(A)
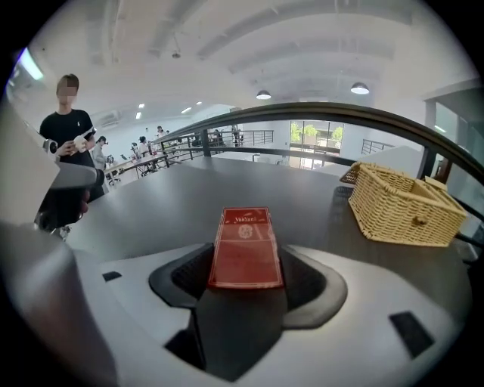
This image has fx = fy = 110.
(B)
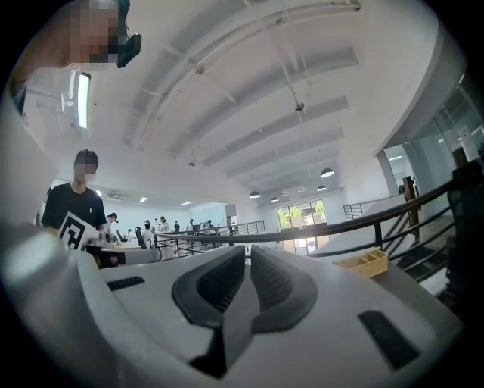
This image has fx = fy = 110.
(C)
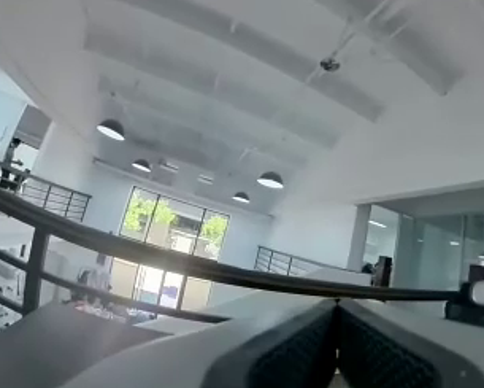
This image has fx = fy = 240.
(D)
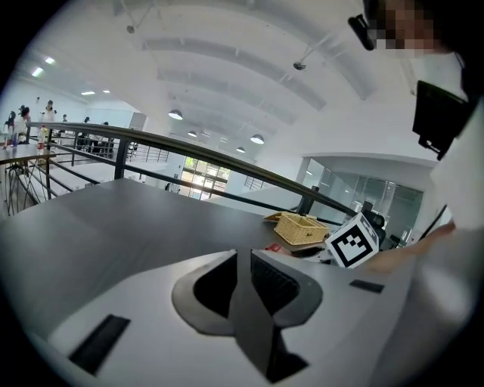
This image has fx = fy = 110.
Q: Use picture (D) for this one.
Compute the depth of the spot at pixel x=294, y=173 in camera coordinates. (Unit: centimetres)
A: Approx. 380.5 centimeters.
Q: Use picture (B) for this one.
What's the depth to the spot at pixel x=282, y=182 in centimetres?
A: Approx. 609.8 centimeters.
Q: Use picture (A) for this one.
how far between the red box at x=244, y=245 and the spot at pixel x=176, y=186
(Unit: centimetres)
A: Approx. 38.8 centimeters.
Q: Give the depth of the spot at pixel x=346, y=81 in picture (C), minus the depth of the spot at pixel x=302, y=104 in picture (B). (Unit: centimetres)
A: 159.8 centimeters.
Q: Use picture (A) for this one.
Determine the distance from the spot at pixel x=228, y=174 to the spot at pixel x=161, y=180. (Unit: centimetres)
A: Approx. 31.4 centimeters.
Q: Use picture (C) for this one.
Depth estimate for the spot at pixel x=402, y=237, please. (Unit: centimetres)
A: Approx. 416.0 centimeters.
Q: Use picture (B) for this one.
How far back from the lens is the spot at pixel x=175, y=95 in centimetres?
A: Approx. 151.5 centimeters.
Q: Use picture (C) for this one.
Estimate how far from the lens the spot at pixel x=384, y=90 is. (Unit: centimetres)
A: Approx. 295.2 centimeters.
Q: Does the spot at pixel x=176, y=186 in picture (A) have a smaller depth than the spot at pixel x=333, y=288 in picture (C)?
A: Yes.
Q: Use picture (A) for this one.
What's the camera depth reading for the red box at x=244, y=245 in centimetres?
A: Approx. 9.3 centimeters.
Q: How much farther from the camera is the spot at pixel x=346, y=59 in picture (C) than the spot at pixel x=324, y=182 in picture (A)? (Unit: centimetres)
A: 244.8 centimeters.
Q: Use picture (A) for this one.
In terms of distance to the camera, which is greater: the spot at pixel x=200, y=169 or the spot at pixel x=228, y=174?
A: The spot at pixel x=200, y=169.
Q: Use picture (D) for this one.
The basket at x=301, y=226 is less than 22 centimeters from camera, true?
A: No.
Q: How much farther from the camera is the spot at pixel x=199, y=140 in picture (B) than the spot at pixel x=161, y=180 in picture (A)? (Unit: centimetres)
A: 251.7 centimeters.
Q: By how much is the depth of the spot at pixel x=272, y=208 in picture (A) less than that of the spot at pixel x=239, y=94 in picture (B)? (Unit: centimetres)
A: 179.5 centimeters.
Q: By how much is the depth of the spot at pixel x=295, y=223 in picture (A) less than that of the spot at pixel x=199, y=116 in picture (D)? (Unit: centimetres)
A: 457.8 centimeters.
